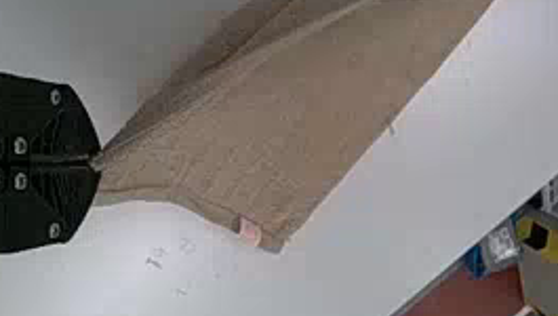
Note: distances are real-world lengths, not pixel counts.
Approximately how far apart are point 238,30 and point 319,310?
338mm

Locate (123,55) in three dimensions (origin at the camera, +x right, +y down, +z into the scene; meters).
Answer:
(-0.110, -0.072, 0.315)

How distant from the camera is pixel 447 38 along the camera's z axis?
1.413 ft

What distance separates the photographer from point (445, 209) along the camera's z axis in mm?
562

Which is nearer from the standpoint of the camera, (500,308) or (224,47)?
(224,47)

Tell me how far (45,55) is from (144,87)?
6.9cm

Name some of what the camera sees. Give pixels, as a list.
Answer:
- label [249,230]

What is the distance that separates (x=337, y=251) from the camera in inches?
19.89

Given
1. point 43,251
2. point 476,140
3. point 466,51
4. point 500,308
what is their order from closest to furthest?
point 43,251
point 466,51
point 476,140
point 500,308

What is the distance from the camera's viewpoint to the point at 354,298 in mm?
552

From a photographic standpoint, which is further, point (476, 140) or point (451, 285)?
point (451, 285)

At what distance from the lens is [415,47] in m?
0.419

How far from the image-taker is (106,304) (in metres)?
0.391

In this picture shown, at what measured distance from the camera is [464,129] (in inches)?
20.38

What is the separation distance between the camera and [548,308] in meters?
2.549

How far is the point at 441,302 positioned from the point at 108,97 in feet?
7.884

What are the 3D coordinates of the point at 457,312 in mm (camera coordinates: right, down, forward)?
(962, 837, 2512)
